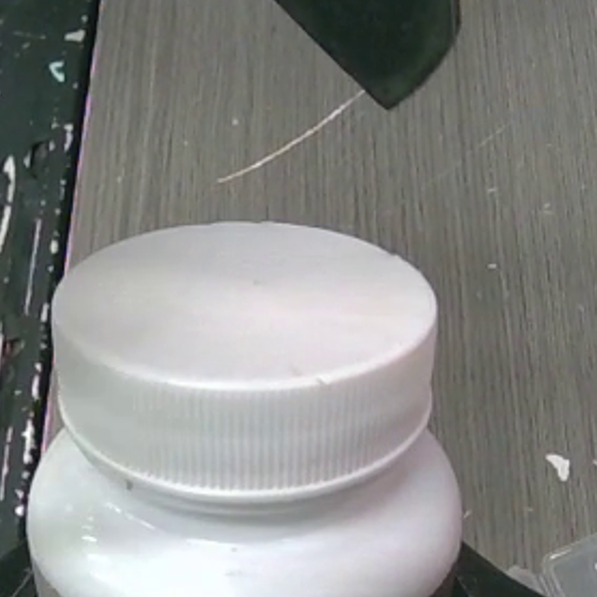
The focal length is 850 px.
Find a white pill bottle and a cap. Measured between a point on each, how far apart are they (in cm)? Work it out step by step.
White pill bottle: at (243, 512), depth ~ 8.2 cm
Cap: at (243, 361), depth ~ 7.8 cm
Gap across the image ~ 1.4 cm
Depth gap = 8.2 - 7.8 = 0.4 cm
Total distance = sqrt(gap across the image**2 + depth gap**2) = sqrt(1.4**2 + 0.4**2) = 1.5 cm
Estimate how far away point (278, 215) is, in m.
0.346
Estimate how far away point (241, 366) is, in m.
0.077
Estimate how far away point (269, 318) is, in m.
0.084
